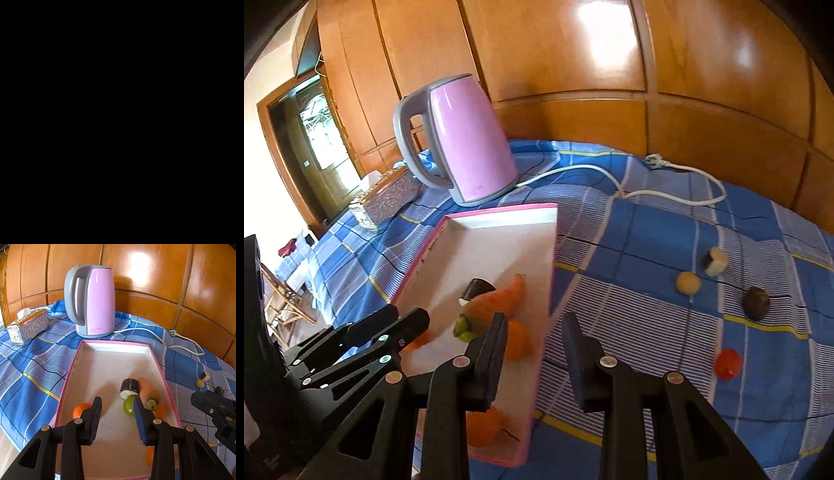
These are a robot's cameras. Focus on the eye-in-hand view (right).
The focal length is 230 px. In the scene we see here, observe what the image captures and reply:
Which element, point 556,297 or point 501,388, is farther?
point 556,297

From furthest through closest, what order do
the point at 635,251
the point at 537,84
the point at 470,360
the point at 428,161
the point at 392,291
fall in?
the point at 428,161 → the point at 537,84 → the point at 392,291 → the point at 635,251 → the point at 470,360

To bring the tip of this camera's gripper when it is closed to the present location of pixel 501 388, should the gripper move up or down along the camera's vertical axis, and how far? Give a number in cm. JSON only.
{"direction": "down", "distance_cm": 7.8}

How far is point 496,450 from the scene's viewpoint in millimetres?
133

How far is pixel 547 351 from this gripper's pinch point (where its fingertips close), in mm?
84

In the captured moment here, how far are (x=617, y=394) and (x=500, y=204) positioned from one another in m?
0.349

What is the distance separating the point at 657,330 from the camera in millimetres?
189

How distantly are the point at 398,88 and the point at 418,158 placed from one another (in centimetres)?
58.3

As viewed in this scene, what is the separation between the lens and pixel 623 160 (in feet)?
1.307

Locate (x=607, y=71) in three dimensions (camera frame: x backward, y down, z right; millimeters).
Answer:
(-310, -359, 141)

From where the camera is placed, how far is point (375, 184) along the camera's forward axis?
444mm

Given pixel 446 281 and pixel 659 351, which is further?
pixel 446 281

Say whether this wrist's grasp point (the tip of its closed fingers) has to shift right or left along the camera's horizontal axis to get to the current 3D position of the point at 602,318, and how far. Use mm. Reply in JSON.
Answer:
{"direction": "right", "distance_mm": 66}

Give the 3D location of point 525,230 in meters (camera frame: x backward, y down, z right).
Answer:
(-0.318, -0.038, -0.011)

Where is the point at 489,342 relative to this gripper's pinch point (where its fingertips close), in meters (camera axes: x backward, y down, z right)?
(0.037, 0.000, -0.020)

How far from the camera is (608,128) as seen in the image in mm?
401

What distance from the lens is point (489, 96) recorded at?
46.1 centimetres

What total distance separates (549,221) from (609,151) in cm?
24.2

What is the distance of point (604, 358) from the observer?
7.9 centimetres

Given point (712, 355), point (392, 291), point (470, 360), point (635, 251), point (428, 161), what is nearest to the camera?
point (470, 360)

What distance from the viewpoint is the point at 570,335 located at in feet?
0.322

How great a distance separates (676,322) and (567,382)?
4.85 inches

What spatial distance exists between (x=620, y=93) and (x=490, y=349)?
1.566 feet

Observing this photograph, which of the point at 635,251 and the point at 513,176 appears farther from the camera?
the point at 513,176

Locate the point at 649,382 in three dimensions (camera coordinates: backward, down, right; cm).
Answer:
(-6.7, 4.6, 4.3)

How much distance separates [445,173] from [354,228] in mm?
448

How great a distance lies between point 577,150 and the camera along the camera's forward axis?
1.480 feet
